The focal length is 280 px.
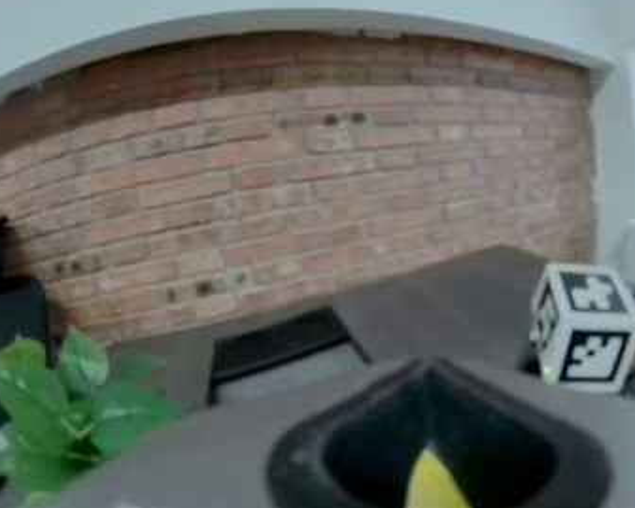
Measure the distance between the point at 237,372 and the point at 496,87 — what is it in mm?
987

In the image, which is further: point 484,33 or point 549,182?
point 549,182

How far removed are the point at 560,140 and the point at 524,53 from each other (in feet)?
1.191

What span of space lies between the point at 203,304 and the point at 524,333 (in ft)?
2.402

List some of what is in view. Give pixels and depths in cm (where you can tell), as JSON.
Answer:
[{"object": "brick wall", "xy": [291, 180], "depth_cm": 70.6}, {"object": "plant", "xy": [53, 414]}]

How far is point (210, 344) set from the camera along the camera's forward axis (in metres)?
0.659

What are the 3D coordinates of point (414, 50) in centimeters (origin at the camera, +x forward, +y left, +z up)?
(63.8, -23.2, 57.1)

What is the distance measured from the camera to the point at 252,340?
0.467 metres

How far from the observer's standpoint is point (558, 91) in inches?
26.91

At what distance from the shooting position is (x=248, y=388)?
38.3cm

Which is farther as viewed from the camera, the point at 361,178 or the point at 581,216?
the point at 581,216

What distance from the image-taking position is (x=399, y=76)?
2.154 ft

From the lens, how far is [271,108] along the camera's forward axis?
66.0cm

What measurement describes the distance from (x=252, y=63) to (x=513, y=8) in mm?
732

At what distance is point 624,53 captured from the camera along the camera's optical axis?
47.8cm

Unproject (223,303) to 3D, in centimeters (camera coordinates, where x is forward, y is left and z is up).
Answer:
(76.2, 24.0, -12.5)

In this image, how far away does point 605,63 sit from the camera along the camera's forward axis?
541mm

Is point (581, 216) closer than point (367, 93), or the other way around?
point (367, 93)
